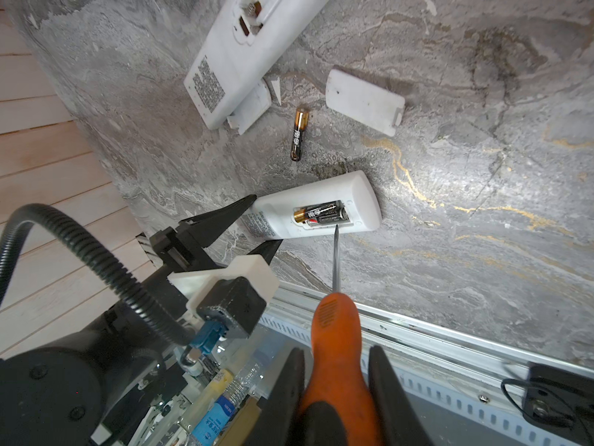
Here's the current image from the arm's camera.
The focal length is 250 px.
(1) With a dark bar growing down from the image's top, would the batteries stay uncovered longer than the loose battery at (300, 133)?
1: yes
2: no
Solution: 1: yes
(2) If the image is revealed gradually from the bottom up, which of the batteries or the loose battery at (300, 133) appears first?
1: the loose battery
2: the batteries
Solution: 2: the batteries
